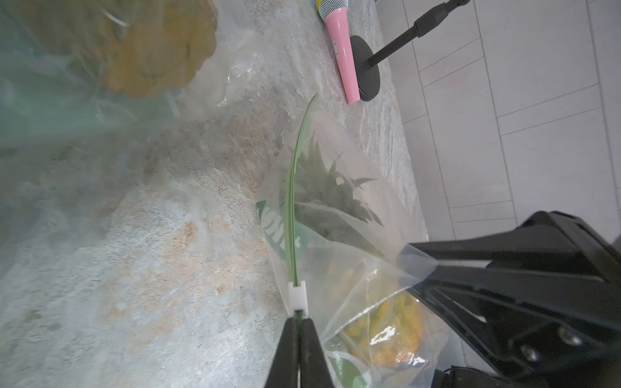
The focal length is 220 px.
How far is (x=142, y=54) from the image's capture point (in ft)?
0.39

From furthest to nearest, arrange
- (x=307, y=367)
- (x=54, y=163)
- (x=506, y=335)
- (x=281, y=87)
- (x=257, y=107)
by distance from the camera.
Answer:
(x=281, y=87) → (x=257, y=107) → (x=54, y=163) → (x=506, y=335) → (x=307, y=367)

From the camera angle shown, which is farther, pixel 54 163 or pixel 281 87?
pixel 281 87

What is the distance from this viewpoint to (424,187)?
59.5cm

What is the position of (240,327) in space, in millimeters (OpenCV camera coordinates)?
(-62, 117, 218)

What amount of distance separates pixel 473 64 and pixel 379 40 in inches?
8.21

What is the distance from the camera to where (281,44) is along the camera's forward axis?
299mm

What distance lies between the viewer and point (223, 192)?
0.725 feet

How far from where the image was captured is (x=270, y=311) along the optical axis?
242mm

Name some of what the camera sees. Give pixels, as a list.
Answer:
- white slider [298,295]

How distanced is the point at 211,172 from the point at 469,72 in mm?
579

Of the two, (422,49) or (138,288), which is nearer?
(138,288)

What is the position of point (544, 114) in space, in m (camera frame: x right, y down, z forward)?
(0.467, -0.161, 0.417)

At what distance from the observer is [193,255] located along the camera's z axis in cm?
19.7

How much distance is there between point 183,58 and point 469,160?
0.60 m

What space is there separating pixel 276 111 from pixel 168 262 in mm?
199

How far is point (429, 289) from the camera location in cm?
14.2

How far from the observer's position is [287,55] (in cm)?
30.4
